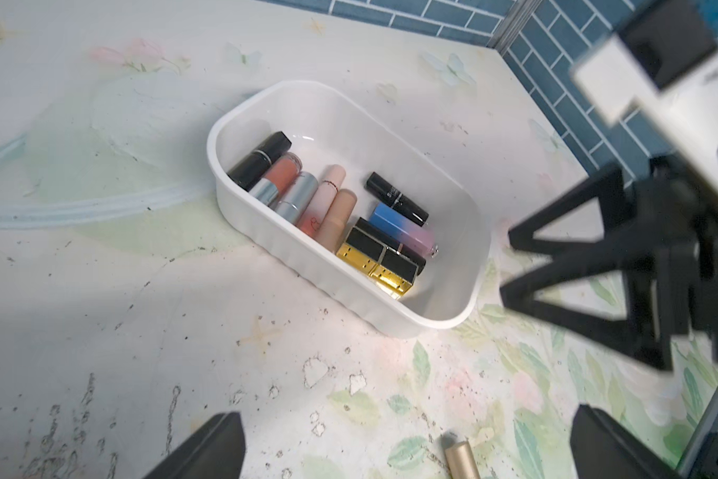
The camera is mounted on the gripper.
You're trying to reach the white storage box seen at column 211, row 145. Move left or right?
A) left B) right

A)

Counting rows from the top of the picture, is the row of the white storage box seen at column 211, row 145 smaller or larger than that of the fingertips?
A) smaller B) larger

A)

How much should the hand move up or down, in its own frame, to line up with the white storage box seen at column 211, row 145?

15 millimetres up

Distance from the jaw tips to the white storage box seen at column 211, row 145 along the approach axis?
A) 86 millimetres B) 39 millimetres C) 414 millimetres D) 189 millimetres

D)

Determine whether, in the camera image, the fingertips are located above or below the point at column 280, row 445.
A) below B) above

B)

